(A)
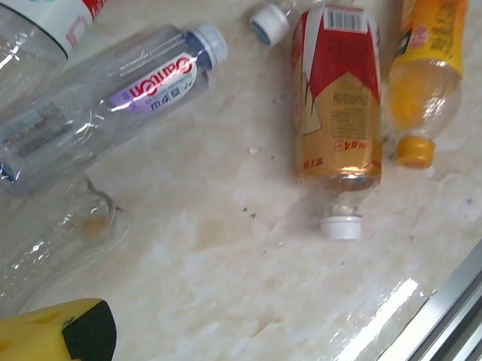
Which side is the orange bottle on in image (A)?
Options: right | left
right
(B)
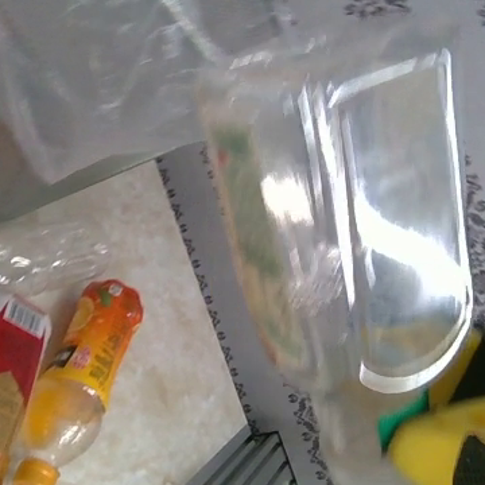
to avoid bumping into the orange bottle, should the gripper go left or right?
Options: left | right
right
